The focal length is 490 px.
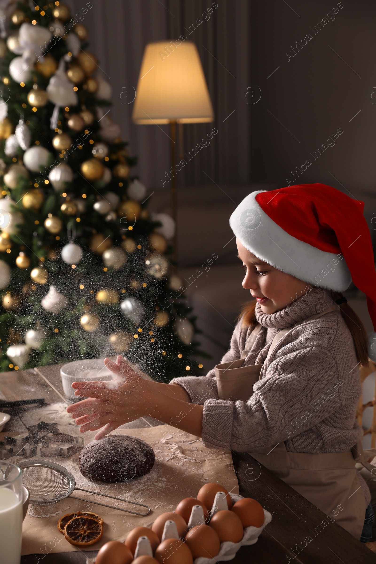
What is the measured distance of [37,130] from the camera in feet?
6.58

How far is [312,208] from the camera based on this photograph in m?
0.92

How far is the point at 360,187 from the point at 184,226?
3.50 ft

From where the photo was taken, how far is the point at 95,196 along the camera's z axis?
201cm

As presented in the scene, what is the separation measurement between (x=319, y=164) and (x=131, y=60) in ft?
4.44

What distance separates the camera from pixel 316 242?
0.94 m

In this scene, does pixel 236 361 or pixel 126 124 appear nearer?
pixel 236 361

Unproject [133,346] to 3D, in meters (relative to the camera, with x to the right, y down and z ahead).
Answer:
(-0.21, 0.25, 1.89)

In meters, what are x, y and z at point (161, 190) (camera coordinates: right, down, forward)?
(-0.17, -0.60, 3.21)

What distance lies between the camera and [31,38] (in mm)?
1859

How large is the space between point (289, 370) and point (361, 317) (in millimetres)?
2023

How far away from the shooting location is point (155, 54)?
92.0 inches

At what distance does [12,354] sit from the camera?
2.11m

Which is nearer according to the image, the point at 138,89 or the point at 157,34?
the point at 138,89

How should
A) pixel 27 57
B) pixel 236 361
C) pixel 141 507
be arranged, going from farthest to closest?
pixel 27 57 → pixel 236 361 → pixel 141 507

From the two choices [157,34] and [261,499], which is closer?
[261,499]

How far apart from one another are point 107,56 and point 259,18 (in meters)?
1.08

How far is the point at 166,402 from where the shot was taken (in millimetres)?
852

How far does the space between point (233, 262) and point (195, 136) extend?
92cm

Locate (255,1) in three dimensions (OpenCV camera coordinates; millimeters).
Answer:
(456, -1902, 3330)

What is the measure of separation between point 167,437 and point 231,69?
10.3ft

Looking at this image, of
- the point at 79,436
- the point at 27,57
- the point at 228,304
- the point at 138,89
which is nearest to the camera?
the point at 79,436

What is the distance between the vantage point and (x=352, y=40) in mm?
2600
